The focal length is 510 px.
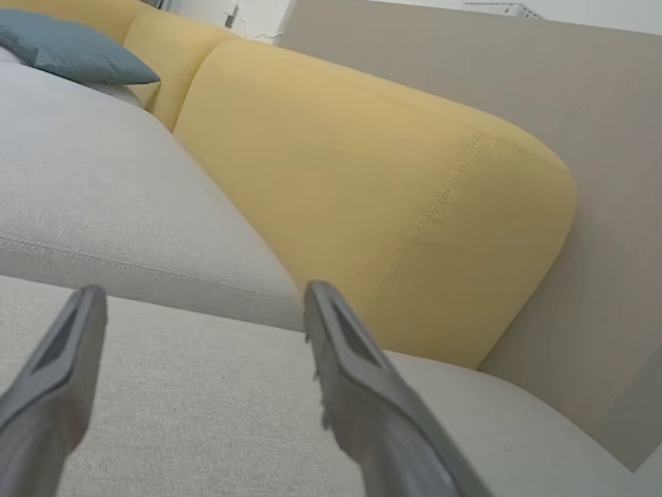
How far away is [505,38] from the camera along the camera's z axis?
1.113 m

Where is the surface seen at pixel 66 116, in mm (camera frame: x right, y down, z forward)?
(-524, -270, 943)

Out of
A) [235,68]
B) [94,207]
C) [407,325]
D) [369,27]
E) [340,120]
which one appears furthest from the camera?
[369,27]

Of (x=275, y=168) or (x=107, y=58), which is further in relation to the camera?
(x=107, y=58)

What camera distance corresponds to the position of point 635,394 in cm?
82.6

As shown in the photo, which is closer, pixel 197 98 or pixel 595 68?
pixel 595 68

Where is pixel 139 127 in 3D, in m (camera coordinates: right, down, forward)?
(-0.467, -0.304, 1.205)

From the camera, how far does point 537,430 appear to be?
24.97 inches

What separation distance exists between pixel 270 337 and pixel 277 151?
0.605 meters

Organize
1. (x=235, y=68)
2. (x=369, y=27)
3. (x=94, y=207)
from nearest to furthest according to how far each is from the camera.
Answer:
1. (x=94, y=207)
2. (x=235, y=68)
3. (x=369, y=27)

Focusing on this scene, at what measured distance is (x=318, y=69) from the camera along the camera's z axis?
109.0 centimetres

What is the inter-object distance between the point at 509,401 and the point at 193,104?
46.70 inches

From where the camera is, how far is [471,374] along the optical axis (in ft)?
2.434

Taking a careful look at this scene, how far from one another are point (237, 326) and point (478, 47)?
0.911 meters

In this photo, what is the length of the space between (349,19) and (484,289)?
1.042 m

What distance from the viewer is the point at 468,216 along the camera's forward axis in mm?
752

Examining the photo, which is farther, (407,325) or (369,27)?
(369,27)

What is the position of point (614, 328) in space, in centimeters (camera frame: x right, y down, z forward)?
(39.5, 11.4, 83.4)

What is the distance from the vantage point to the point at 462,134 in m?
0.755

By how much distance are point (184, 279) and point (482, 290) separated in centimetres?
44.8

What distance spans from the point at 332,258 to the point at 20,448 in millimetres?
771

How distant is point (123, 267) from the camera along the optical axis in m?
0.590

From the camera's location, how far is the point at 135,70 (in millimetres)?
1620
